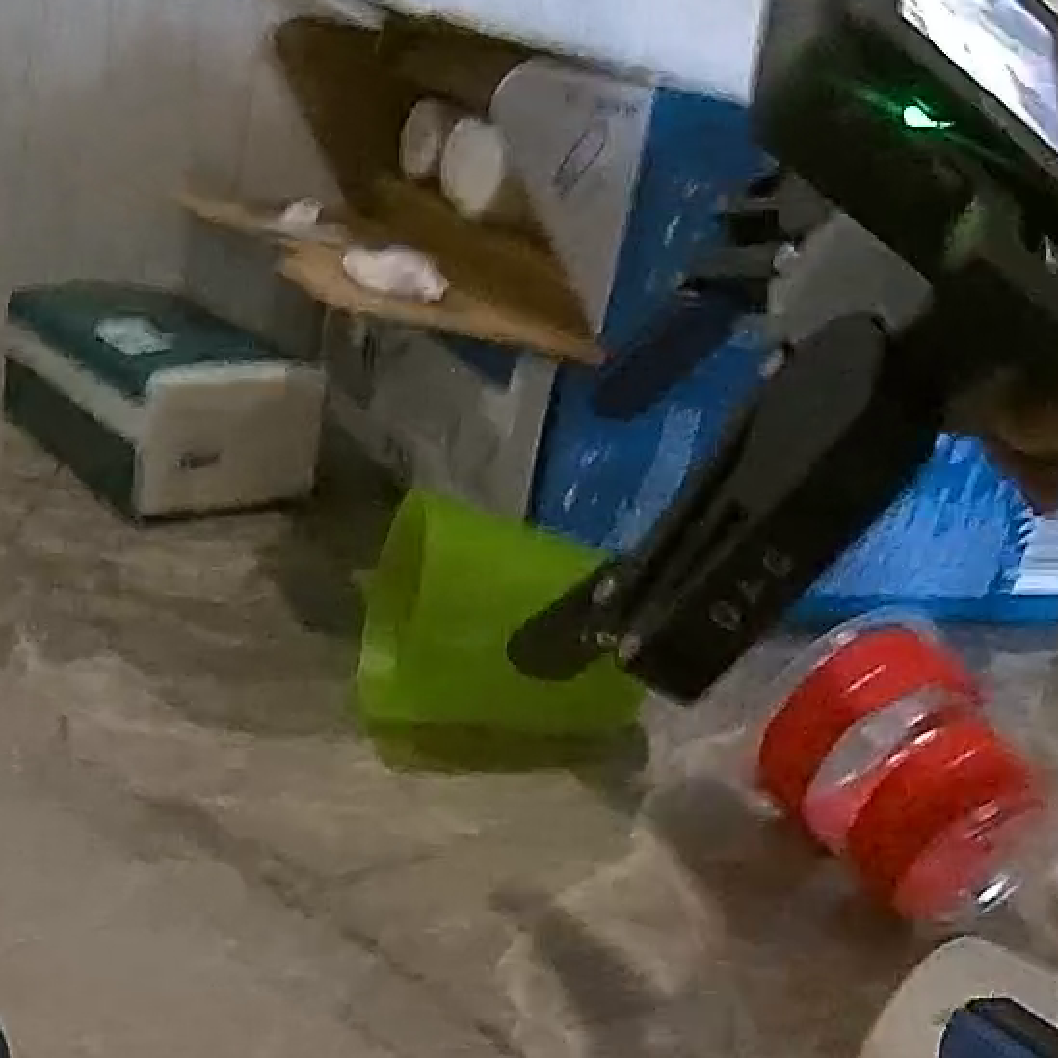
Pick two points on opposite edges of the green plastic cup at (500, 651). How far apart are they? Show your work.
True size ≈ 6.6 cm
Endpoints: (497, 731), (506, 521)
Apparent size = √((506 - 497)² + (731 - 521)²) = 210 px
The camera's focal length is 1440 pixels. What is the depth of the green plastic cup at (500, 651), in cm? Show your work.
Depth = focal length · true size / apparent size = 1440 · 6.6 / 210 = 45.3 cm
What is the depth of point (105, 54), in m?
0.607
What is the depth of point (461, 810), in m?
0.416
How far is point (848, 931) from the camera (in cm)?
39.3
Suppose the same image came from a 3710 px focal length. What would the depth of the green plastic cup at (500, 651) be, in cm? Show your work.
Depth = focal length · true size / apparent size = 3710 · 6.6 / 210 = 116.6 cm
